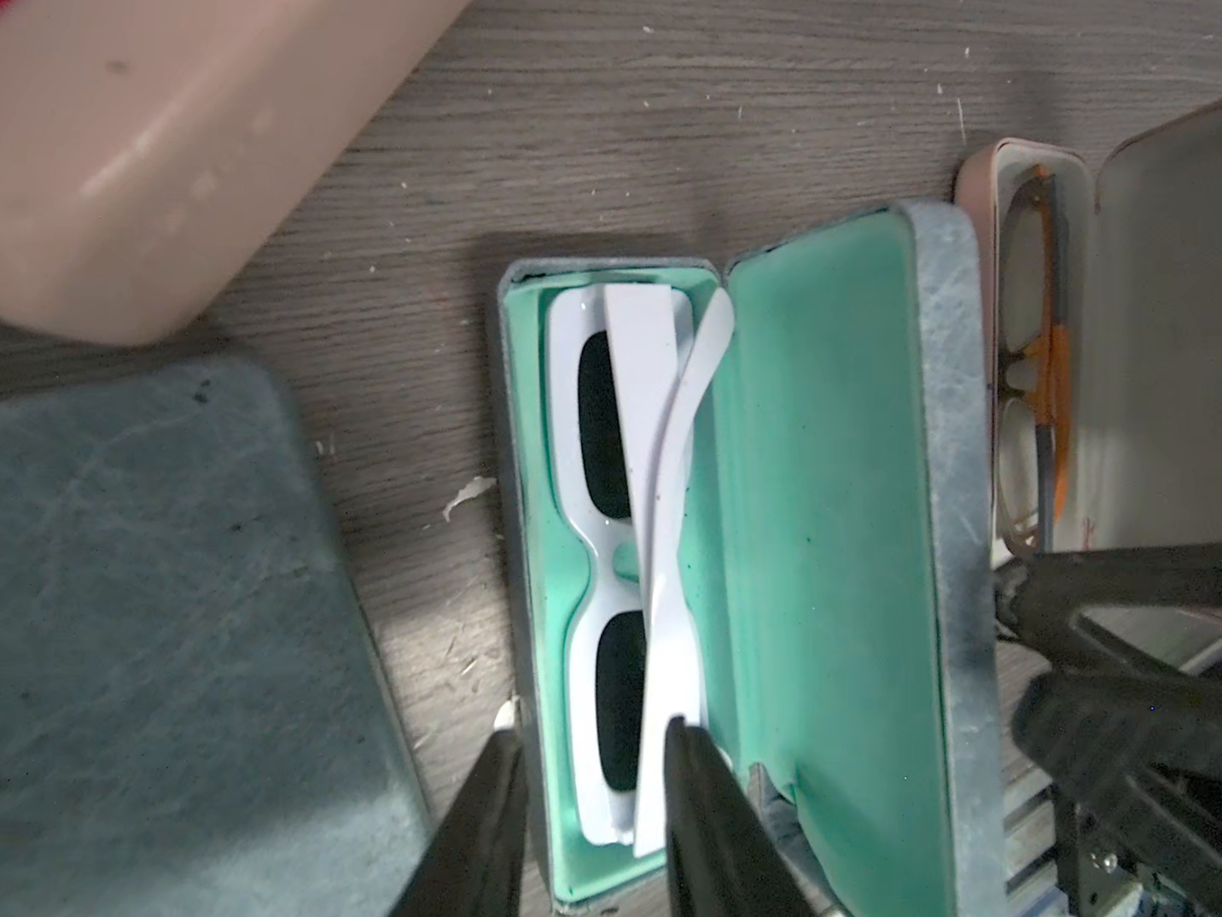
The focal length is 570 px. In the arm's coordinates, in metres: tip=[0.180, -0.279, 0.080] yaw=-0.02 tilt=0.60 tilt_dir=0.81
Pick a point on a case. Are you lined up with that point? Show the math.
Case: pixel (838, 492)
Going straight down, the gripper lands at: (484, 634)
Error right in the image ≈ 0.060 m
Error up in the image ≈ 0.039 m
Image right, in the arm's axes = (cos(yaw), sin(yaw)) = (cos(-0.02), sin(-0.02)) = (1.000, -0.020)
Image up, in the arm's axes = (-sin(yaw), cos(yaw)) = (0.020, 1.000)
Move = error right × image right + error up × image up = 0.060 × (1.000, -0.020) + 0.039 × (0.020, 1.000) = (0.061, 0.038) m
Goal = tip + move = (0.180, -0.279) + (0.061, 0.038) = (0.241, -0.241) m
Length of the move = √(0.061² + 0.038²) = 0.072 m
Lined up (within 0.02 m)? 0.072 ≥ 0.02, so no
